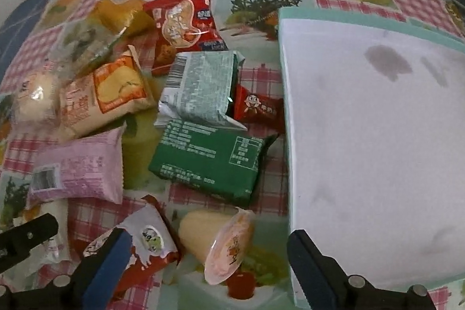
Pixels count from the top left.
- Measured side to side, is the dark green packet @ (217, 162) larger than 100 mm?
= No
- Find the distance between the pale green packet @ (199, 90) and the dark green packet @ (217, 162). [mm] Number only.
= 54
